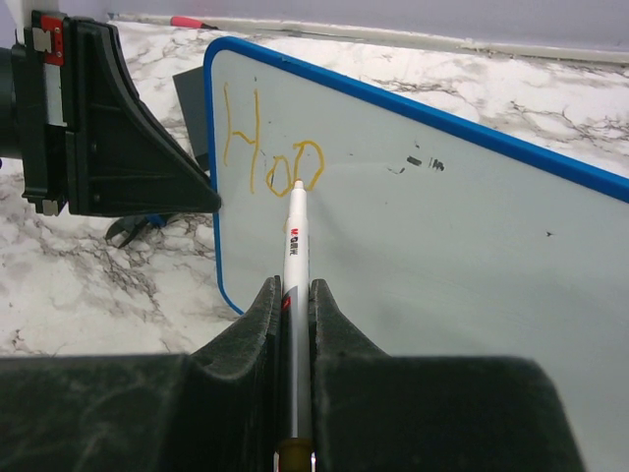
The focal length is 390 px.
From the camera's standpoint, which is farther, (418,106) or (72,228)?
(72,228)

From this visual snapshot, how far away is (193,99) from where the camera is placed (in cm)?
46.6

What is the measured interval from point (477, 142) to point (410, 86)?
0.361 m

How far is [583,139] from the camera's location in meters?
0.393

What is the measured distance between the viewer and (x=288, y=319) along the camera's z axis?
0.383ft

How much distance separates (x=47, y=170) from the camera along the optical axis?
0.197 metres

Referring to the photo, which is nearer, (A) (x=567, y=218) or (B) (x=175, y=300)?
(A) (x=567, y=218)

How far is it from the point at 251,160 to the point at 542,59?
431 mm

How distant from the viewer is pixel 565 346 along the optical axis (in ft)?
0.524

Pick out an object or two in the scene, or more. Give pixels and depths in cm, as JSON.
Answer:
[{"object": "white marker", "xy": [296, 237], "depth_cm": 15.6}, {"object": "board", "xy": [442, 256], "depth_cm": 17.6}]

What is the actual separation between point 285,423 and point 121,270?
1.137ft

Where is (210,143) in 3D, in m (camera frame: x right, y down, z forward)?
(-0.066, -0.060, 0.239)

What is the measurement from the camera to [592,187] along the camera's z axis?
0.128 meters

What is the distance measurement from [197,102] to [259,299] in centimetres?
40.7

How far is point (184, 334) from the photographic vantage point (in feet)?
1.107

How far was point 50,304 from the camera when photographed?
37.0cm

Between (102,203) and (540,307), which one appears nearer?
(540,307)

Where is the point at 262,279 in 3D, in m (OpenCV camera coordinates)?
(-0.040, 0.030, 0.282)
